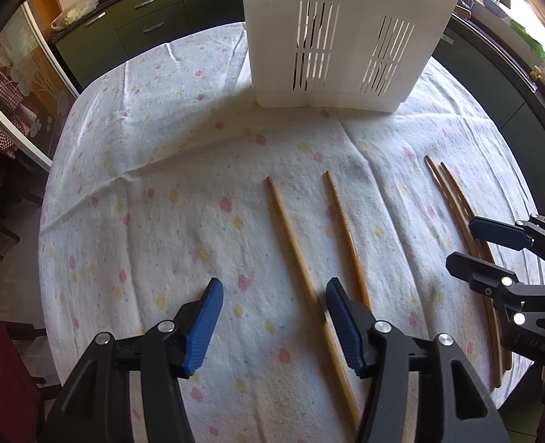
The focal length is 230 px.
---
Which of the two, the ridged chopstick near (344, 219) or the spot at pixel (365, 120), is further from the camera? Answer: the spot at pixel (365, 120)
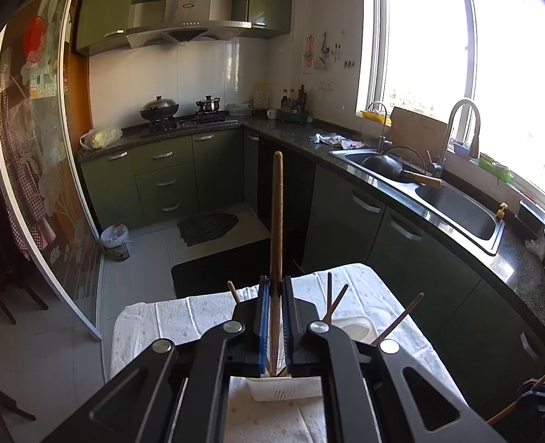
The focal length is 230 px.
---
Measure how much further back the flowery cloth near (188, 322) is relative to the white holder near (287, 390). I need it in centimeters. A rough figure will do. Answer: 17 cm
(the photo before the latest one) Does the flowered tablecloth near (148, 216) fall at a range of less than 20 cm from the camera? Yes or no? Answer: yes
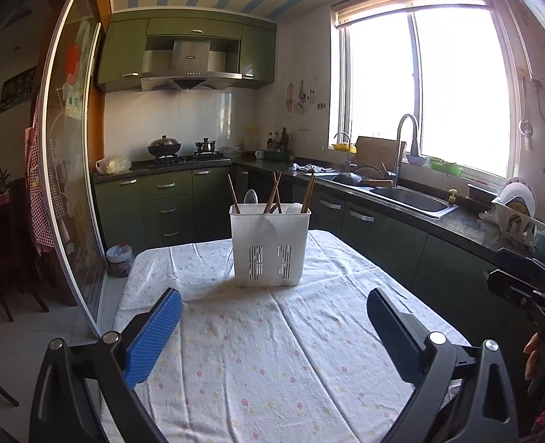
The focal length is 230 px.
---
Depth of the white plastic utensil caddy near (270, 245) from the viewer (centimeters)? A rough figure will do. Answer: 41 cm
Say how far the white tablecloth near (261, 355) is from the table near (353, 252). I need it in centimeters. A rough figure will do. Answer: 40 cm
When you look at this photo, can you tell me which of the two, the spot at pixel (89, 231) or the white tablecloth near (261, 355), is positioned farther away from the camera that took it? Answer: the spot at pixel (89, 231)
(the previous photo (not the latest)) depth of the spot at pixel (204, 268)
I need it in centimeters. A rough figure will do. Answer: 143 cm
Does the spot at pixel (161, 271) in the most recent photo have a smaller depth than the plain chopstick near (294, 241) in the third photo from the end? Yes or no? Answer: no
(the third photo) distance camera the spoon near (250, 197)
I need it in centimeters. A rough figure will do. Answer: 44 cm
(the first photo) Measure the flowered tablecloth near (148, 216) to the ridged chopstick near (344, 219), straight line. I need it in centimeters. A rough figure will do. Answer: 13 cm
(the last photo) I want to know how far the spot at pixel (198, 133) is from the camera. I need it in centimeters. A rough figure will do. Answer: 222 cm
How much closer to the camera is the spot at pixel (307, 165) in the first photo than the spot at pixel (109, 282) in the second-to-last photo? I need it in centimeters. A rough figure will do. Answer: 108 cm
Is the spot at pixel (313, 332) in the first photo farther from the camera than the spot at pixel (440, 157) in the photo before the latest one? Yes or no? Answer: no
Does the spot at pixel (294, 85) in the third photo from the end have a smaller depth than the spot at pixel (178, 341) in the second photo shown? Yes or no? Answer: yes
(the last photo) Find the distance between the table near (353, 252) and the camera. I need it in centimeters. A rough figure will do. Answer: 59 cm
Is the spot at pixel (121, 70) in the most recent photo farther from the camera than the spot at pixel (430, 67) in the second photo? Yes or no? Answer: yes
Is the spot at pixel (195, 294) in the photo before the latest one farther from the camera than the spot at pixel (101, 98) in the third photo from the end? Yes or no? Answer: yes
